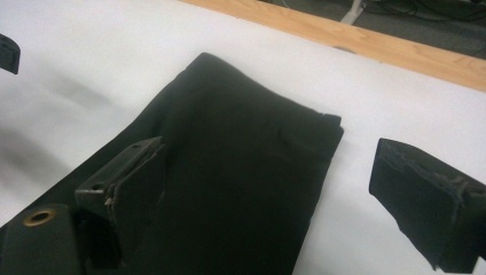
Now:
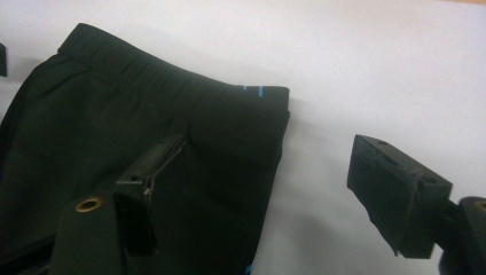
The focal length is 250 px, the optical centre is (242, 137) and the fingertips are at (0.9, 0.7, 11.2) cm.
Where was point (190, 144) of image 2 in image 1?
[279, 140]
